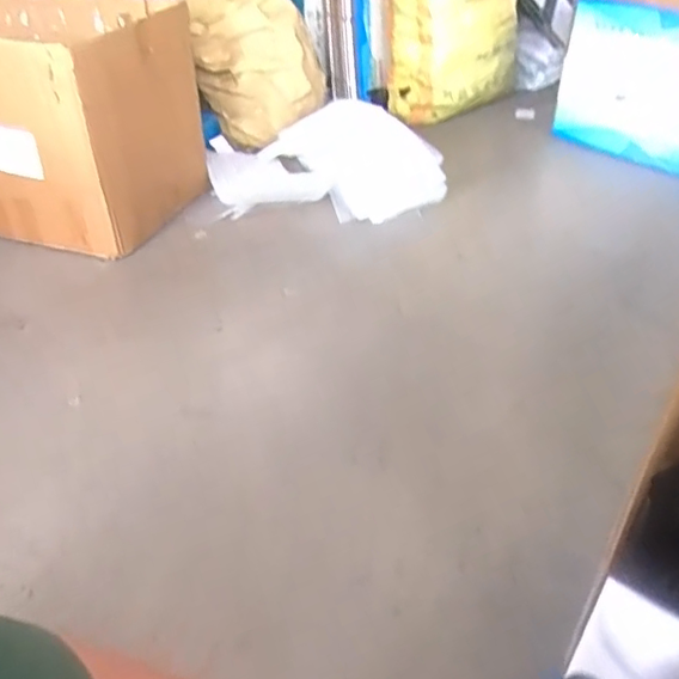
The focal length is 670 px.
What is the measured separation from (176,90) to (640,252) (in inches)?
42.54

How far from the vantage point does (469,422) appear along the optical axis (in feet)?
3.481

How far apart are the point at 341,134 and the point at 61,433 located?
96.8cm

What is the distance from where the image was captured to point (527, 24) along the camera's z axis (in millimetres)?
2239

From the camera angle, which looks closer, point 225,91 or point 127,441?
point 127,441

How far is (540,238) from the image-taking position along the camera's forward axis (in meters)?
1.408

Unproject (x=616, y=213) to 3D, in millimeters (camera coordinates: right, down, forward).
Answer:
(612, -280, 1471)

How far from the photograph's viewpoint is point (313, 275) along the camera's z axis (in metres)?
1.370

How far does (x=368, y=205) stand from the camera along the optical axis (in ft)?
5.102

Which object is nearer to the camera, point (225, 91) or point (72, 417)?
point (72, 417)

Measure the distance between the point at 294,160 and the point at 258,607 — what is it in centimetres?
113.3

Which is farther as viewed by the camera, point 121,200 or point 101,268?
point 121,200

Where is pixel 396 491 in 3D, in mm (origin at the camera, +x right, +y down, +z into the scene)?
(79, 212, 933)

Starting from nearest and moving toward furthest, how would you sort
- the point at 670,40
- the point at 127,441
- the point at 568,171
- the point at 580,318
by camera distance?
the point at 127,441
the point at 580,318
the point at 670,40
the point at 568,171

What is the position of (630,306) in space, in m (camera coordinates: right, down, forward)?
(0.513, -0.058, 1.176)

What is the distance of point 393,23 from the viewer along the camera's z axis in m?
1.907

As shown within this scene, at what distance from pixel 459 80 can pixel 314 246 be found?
0.832 m

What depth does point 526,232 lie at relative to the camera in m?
1.429

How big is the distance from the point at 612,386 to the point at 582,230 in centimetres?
49.2

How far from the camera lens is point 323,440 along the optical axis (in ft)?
3.311

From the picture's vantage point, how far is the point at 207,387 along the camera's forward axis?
3.611 feet

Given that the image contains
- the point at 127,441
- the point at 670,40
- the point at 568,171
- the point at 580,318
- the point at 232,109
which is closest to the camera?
the point at 127,441

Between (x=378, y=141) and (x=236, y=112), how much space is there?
0.521 meters
